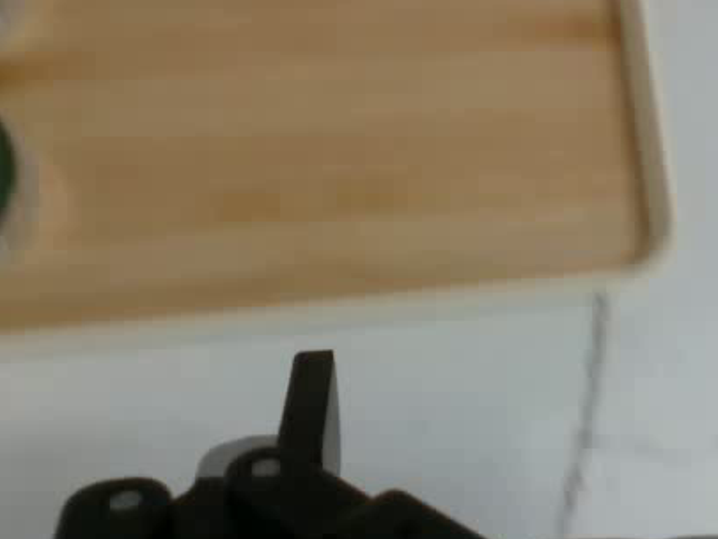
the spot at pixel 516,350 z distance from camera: 381 millimetres
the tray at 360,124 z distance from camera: 385 millimetres
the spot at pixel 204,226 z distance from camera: 382 millimetres
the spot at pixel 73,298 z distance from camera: 382 millimetres
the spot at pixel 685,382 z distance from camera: 377 millimetres
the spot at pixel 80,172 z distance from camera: 386 millimetres
